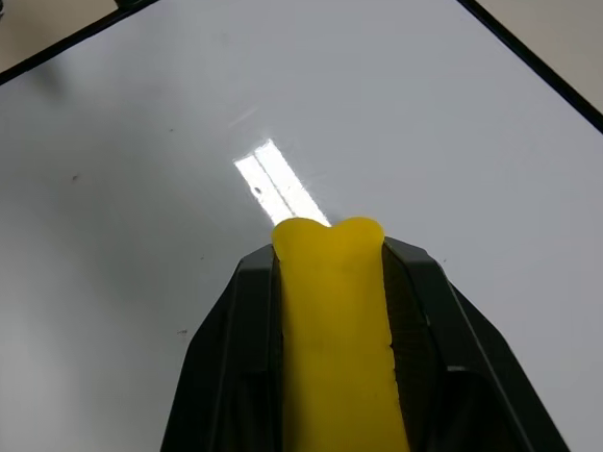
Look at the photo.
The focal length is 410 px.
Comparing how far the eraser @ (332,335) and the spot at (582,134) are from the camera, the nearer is the eraser @ (332,335).
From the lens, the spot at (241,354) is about 6.4 centimetres away.
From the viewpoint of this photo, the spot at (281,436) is 6.9 centimetres away.
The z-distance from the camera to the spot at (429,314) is 6.9 centimetres.
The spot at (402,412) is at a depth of 7.7 centimetres.
